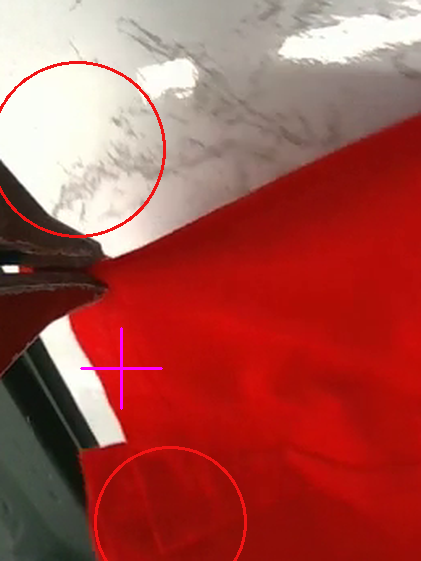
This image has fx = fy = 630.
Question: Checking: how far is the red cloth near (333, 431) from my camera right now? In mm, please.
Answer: From the viewpoint of this photo, the red cloth near (333, 431) is 239 millimeters away.

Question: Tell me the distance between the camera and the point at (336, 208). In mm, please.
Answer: From the viewpoint of this photo, the point at (336, 208) is 185 millimeters away.

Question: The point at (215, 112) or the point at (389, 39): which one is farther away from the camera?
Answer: Of the point at (215, 112) and the point at (389, 39), the more distant from the viewpoint is the point at (215, 112).

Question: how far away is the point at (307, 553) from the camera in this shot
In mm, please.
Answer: The depth of the point at (307, 553) is 241 millimeters.

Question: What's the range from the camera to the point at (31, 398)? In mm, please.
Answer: In camera coordinates, the point at (31, 398) has a depth of 301 millimeters.

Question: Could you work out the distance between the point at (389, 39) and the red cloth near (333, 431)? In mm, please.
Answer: Between the point at (389, 39) and the red cloth near (333, 431), the distance is 143 millimeters.

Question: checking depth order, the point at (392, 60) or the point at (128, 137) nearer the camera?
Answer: Looking at the point at (392, 60) and the point at (128, 137), what sits nearer the lens is the point at (392, 60).

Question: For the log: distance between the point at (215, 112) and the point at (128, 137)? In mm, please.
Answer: The vector from the point at (215, 112) to the point at (128, 137) has a length of 31 millimeters.

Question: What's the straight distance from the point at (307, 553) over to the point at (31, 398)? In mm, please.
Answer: The distance separating the point at (307, 553) and the point at (31, 398) is roughly 144 millimeters.

